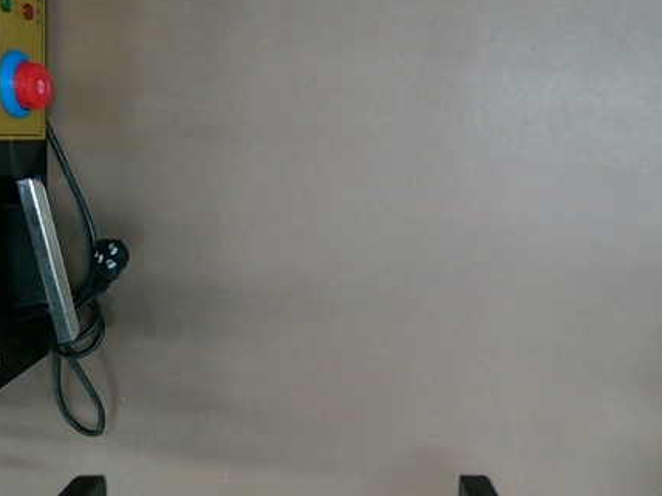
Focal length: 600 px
**Question:** Is point [263, 458] more than 40 cm from where the picture was taken? Write 1 for yes and 0 for no.
**Answer:** 1

**Question:** camera to point [45, 104] distance pls
**Answer:** 56.4 cm.

**Question:** How far does the camera sit from point [39, 74]?
**Answer:** It's roughly 53.1 cm from the lens.

**Question:** how far is point [45, 104] from point [361, 479] in real life
**Answer:** 50.2 cm

**Question:** Tell me how far into the scene point [517, 198] sits, measured from the camera.
**Answer:** About 59.8 cm.

**Question:** Find the real distance, not the image one, between point [39, 74] and point [531, 481].
**Answer:** Somewhere around 64.0 cm.

**Question:** How far into the scene is point [98, 370], counting from the camera?
**Answer:** Around 65.8 cm.

